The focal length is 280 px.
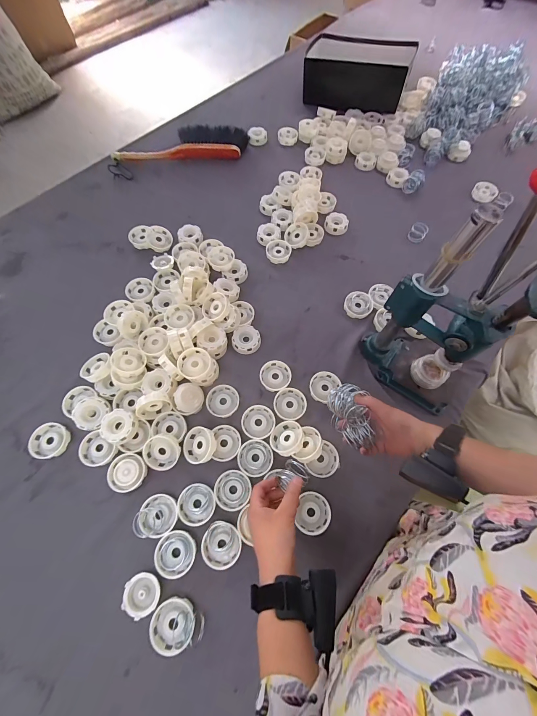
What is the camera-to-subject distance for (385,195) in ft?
2.740

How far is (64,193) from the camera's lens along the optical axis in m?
0.810

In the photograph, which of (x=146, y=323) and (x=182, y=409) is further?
(x=146, y=323)

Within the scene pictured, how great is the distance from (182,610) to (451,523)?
46.1 centimetres

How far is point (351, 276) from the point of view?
73.7 centimetres

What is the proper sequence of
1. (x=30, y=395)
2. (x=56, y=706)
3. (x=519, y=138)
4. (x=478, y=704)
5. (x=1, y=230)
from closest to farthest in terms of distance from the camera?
1. (x=478, y=704)
2. (x=56, y=706)
3. (x=30, y=395)
4. (x=1, y=230)
5. (x=519, y=138)

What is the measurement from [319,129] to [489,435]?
4.233 feet

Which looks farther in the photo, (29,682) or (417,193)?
(417,193)

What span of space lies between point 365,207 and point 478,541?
2.818 feet

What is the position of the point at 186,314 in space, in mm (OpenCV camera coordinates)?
(-191, -101, 651)

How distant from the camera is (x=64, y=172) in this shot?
6.943 ft

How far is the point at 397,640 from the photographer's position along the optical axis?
19.2 centimetres

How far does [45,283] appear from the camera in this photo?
2.435 ft

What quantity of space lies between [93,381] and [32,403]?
0.162 metres

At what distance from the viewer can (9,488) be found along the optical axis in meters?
0.565

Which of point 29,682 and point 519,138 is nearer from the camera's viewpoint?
point 29,682

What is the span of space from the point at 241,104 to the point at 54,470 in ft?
4.192

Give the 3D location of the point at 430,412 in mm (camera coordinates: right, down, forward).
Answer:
(331, 112, 574)

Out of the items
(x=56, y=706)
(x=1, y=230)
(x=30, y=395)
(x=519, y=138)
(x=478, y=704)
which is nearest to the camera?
(x=478, y=704)

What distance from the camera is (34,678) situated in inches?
17.81

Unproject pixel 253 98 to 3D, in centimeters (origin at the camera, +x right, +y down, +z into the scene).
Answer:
(-5.6, -93.9, 101.4)

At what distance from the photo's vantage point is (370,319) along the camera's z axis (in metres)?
0.670

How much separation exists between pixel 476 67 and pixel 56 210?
1451mm
